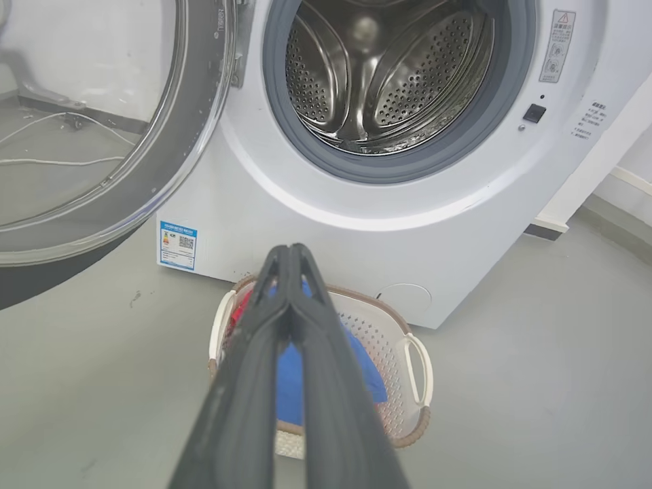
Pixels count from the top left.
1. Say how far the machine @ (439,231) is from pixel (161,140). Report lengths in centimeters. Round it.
The distance is about 44 centimeters.
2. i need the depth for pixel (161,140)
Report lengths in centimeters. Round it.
I'd estimate 33 centimeters.
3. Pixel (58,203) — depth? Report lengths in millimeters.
The depth is 271 millimeters.
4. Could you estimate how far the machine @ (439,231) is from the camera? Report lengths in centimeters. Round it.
Maybe 57 centimeters.
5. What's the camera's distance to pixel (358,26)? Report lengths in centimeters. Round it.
It's roughly 71 centimeters from the lens.
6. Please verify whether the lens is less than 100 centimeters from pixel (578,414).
Yep
